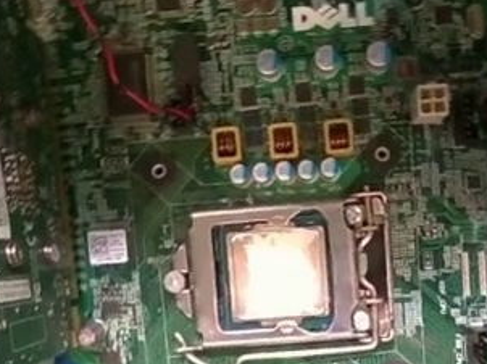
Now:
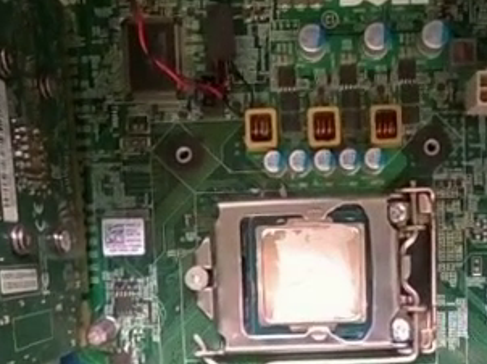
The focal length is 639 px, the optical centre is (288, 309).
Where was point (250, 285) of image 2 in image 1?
[223, 286]
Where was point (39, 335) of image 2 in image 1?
[34, 338]
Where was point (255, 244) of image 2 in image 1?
[226, 248]
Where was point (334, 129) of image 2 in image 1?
[292, 142]
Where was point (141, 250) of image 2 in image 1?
[124, 258]
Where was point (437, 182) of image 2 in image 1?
[389, 186]
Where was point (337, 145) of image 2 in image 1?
[296, 157]
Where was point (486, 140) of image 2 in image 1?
[431, 147]
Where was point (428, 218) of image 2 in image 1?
[381, 219]
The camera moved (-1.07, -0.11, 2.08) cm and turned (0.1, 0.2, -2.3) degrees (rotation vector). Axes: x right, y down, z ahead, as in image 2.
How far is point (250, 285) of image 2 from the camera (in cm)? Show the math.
Match in image 1: (223, 286)
Lens distortion: small
Without the rotation = (223, 286) rotated by (-0.1, -0.2, 2.3) degrees = (222, 284)
Shift in x = 222 - 250 = -28 px
Pixels from centre = 222 - 288 = -66 px
Depth = (focal length * move right - pixels from centre * move ahead) / shift = (639 * (-1.07) - (-66) * 2.08) / (-28) = (-683.73 - (-137.28)) / (-28) = -546.45 / (-28) = 19.5 cm
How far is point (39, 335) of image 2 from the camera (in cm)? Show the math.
Match in image 1: (34, 338)
Lens distortion: small
Without the rotation = (34, 338) rotated by (-0.1, -0.2, 2.3) degrees = (30, 329)
Shift in x = 30 - 39 = -9 px, too small to triangulate
Depth ~ 15.8 cm
